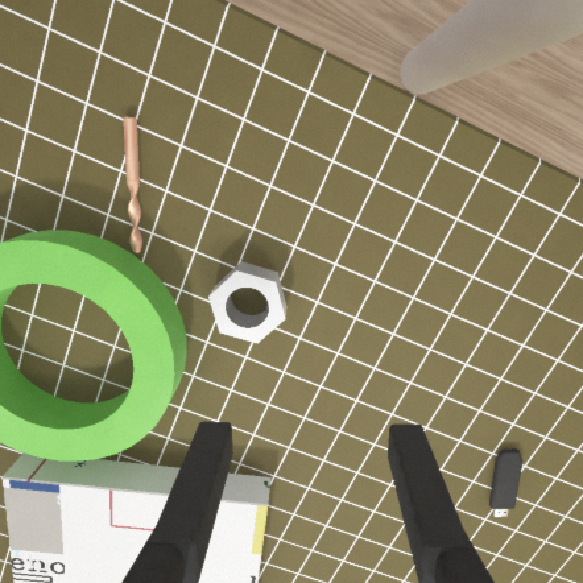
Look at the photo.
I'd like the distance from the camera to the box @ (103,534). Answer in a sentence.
It's roughly 25.1cm from the lens.

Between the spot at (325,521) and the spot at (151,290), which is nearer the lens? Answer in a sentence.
The spot at (151,290) is closer to the camera.

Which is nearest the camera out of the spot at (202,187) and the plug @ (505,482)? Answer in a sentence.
I'd say the spot at (202,187).

